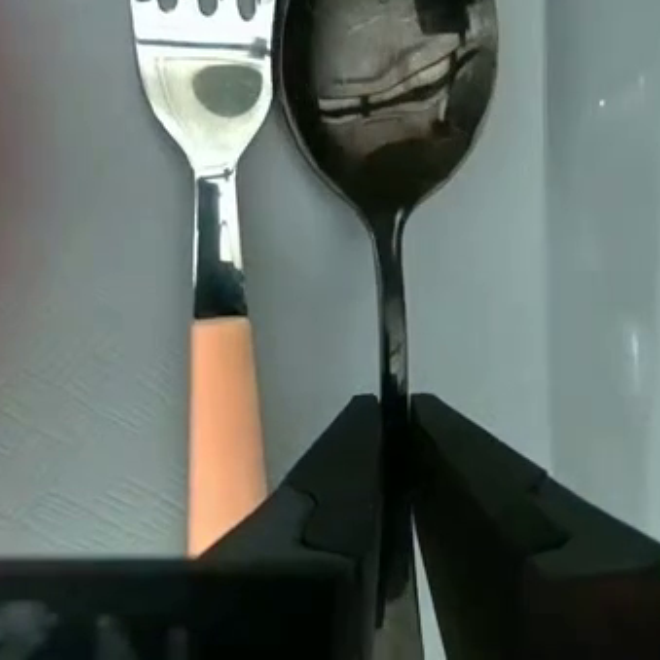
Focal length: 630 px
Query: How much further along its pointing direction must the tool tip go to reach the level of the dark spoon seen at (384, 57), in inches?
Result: 0.3
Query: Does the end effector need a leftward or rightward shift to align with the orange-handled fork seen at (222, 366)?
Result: left
